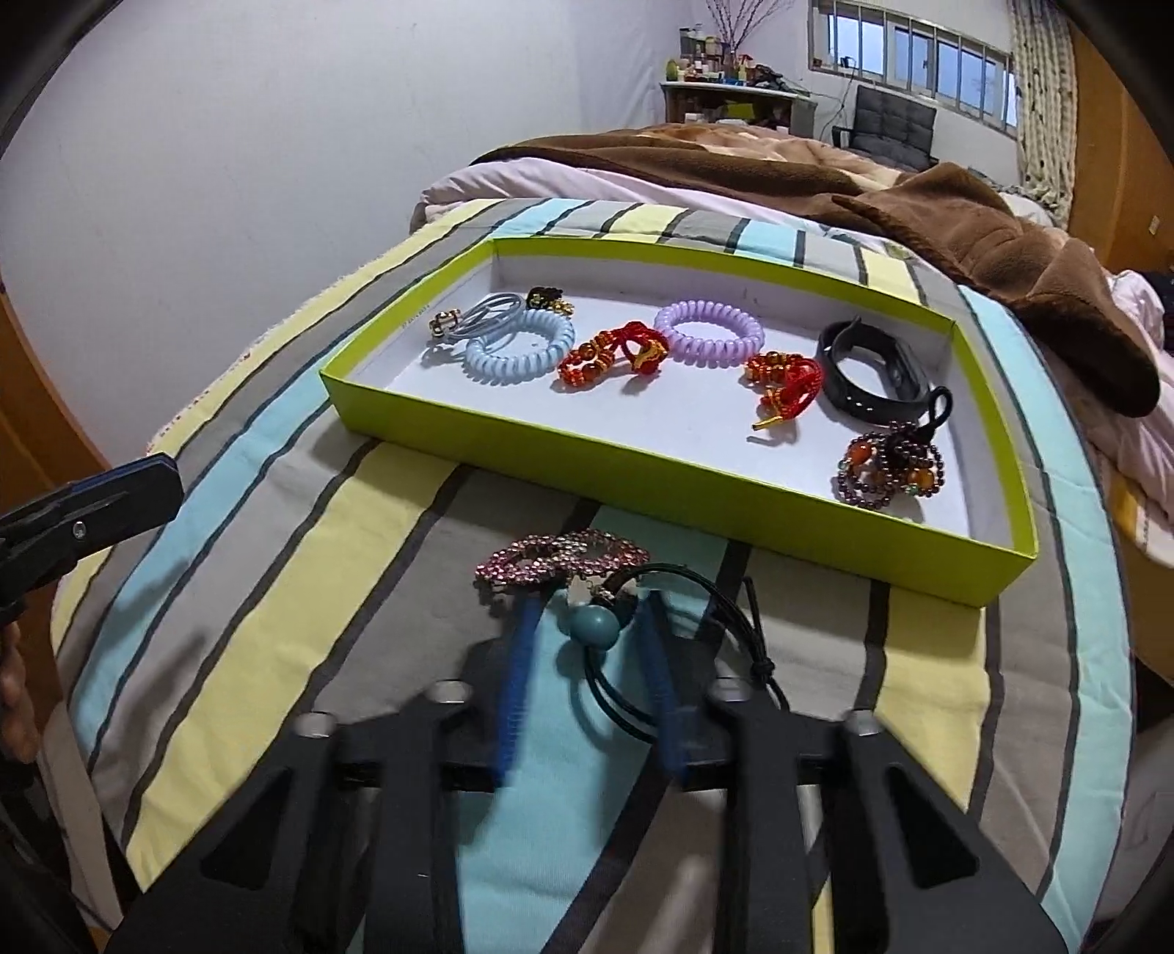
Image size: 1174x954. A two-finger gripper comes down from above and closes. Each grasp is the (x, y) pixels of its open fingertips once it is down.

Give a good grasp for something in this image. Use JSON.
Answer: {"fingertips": [[737, 388], [828, 407]]}

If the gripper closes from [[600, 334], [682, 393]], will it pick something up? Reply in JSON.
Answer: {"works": true}

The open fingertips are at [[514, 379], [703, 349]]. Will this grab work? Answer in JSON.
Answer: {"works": false, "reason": "blocked"}

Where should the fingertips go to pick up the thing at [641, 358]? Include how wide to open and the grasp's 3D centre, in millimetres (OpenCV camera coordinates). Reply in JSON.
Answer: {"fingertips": [[599, 329], [602, 418]], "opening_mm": 66, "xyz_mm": [7, -54, 191]}

